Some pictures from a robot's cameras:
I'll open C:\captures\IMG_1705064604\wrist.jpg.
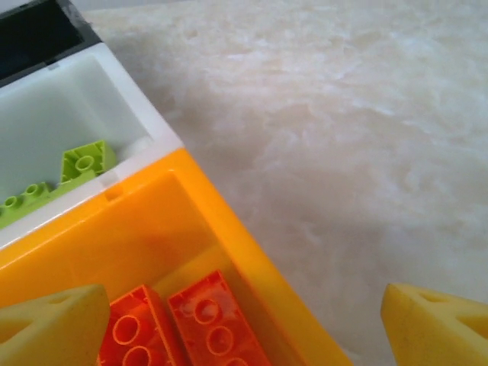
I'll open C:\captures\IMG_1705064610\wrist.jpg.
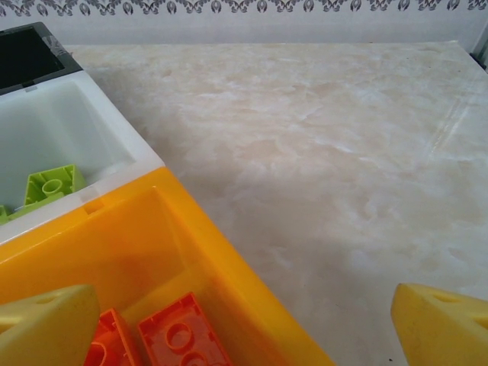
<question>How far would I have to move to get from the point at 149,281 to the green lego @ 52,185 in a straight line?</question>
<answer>4.3 in.</answer>
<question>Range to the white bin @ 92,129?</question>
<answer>8.6 in.</answer>
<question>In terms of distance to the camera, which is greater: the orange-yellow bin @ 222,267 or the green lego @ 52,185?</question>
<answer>The green lego.</answer>
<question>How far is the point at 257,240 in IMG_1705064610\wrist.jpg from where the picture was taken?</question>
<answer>7.9 in.</answer>
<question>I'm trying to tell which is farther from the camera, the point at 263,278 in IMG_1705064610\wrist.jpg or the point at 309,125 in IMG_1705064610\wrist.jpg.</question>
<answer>The point at 309,125 in IMG_1705064610\wrist.jpg.</answer>
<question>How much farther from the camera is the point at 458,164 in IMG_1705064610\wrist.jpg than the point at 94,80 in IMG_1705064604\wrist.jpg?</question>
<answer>1.8 in.</answer>
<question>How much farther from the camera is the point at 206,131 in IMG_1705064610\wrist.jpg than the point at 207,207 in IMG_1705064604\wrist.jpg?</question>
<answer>6.6 in.</answer>
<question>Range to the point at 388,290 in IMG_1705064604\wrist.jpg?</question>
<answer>3.6 in.</answer>
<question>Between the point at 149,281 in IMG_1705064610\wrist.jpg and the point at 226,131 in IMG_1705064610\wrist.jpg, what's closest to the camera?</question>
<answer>The point at 149,281 in IMG_1705064610\wrist.jpg.</answer>
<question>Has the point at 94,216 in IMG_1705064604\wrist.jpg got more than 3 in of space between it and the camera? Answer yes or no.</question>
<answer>Yes.</answer>
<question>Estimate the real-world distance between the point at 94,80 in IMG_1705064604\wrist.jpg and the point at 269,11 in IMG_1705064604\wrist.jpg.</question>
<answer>9.2 in.</answer>
